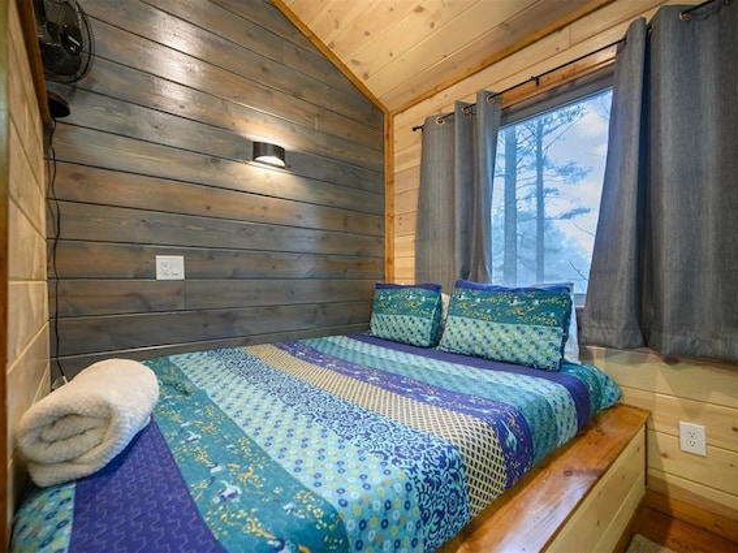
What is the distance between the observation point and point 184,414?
97 cm

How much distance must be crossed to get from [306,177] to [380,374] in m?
1.40

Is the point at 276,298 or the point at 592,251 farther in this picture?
the point at 276,298

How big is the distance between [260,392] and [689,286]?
1.65 m

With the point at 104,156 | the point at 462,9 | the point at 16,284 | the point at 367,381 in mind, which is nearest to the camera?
the point at 16,284

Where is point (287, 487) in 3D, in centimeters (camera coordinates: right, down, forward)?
(-16, 40, 64)

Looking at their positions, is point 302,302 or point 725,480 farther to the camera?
point 302,302

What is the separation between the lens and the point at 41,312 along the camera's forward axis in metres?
1.09

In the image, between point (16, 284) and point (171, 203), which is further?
point (171, 203)

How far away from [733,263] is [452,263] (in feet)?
4.05

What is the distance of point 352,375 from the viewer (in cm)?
136

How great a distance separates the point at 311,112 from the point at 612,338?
2.12 metres

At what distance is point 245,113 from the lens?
1929mm

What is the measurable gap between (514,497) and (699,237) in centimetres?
119

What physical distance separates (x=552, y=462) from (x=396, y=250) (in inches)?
70.2

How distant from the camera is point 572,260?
1774 millimetres

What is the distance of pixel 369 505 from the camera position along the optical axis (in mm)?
625

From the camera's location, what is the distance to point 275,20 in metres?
2.08

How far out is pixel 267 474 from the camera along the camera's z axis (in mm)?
675

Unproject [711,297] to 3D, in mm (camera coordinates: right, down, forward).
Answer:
(1266, 78, 1250)

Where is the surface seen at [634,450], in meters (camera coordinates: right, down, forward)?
(1.06, 0.70, 1.34)

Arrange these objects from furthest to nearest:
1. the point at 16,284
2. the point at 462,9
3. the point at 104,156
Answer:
the point at 462,9 → the point at 104,156 → the point at 16,284

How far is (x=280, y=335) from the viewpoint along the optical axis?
2076 mm
